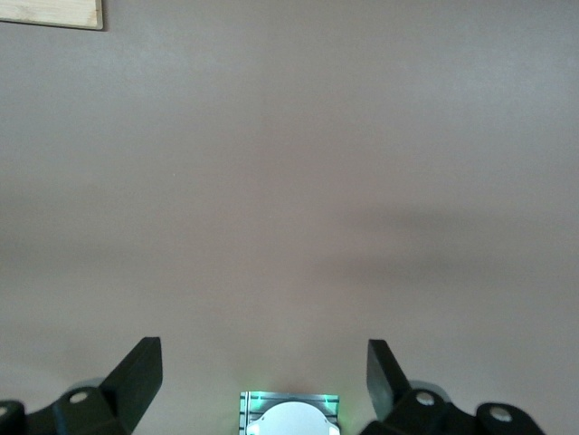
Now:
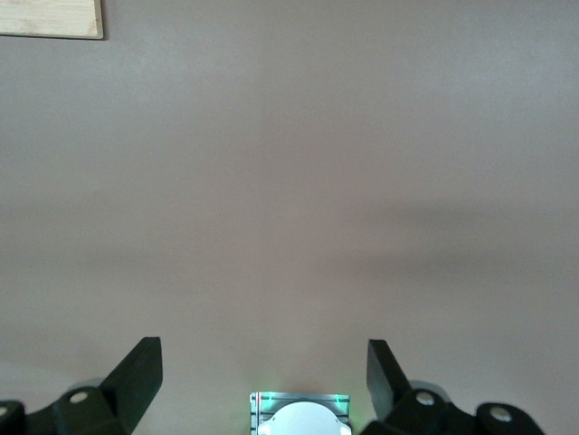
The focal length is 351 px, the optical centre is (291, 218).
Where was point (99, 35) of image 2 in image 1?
[99, 26]
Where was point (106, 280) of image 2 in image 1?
[96, 275]
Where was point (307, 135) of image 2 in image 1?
[306, 135]
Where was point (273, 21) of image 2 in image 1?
[277, 20]
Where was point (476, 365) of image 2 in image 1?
[463, 368]
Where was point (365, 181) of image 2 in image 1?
[361, 183]
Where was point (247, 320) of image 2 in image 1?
[239, 319]
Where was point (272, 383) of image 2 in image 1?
[262, 383]
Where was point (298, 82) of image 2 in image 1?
[300, 83]
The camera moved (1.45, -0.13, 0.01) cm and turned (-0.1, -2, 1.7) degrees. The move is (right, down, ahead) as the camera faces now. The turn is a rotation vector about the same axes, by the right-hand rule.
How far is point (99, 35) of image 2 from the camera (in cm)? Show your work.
In image 1: (99, 26)
Lens distortion: small
Without the rotation = (99, 26) rotated by (0.1, 2, -1.7) degrees = (109, 34)
Parallax in x = 109 - 99 = 10 px
Pixels from centre = 109 - 291 = -182 px
Depth = (focal length * move right - pixels from centre * move ahead) / parallax = (351 * 1.45 - (-182) * 0.01) / 10 = (508.95 - (-1.82)) / 10 = 510.77 / 10 = 51.1 cm
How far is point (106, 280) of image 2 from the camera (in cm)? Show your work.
In image 1: (96, 275)
Lens distortion: small
Without the rotation = (96, 275) rotated by (0.1, 2, -1.7) degrees = (114, 279)
Parallax in x = 114 - 106 = 8 px, too small to triangulate
Depth by eye ~ 62.1 cm
